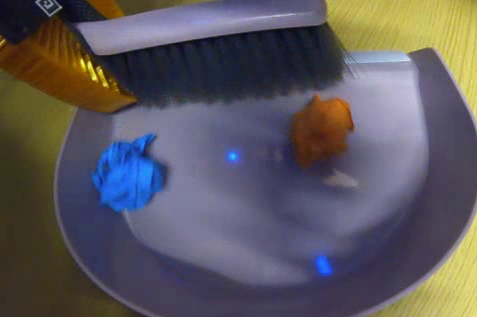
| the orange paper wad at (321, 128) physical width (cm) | 3 |
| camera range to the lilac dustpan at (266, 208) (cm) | 15 |
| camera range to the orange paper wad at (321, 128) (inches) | 6 |
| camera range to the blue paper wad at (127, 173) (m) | 0.16 |
